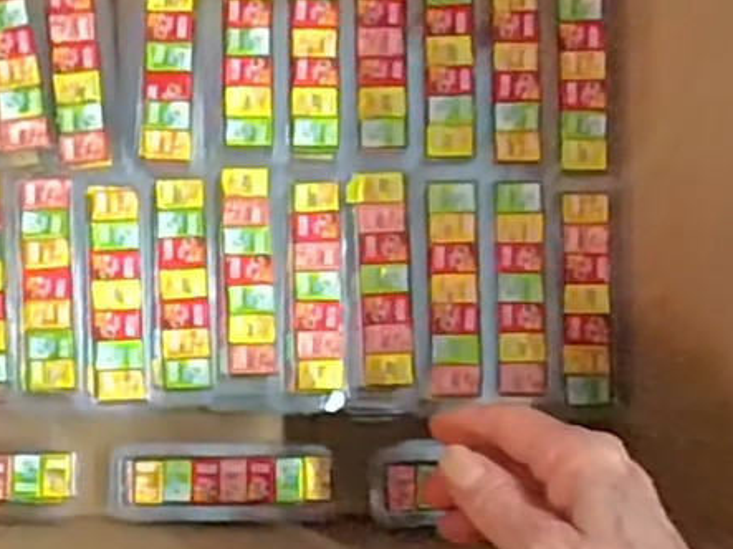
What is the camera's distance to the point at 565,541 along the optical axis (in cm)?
28.0

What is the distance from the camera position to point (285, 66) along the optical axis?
1.785 ft

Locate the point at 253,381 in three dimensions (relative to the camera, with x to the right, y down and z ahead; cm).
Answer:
(-6.6, 6.3, 53.3)

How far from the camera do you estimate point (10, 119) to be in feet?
1.711

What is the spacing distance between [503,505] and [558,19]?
0.335 m

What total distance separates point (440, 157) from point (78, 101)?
0.696ft

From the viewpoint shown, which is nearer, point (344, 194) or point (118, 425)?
point (344, 194)

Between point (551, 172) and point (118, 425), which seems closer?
point (551, 172)

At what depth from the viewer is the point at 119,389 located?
0.512 metres

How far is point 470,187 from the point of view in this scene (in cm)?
53.0

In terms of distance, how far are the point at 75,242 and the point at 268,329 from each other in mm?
120

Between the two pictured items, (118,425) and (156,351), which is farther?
(118,425)

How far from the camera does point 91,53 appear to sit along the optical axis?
1.760 feet

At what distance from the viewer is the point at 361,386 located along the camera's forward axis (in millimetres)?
527

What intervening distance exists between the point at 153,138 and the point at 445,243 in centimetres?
17.9

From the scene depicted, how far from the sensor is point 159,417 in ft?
1.988

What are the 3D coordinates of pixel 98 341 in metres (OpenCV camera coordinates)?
(-0.152, 0.038, 0.514)

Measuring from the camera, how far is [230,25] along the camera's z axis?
21.35 inches

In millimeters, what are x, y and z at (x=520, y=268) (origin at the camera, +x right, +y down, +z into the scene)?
(86, -2, 532)

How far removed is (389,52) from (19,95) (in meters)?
0.212

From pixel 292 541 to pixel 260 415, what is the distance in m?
0.093
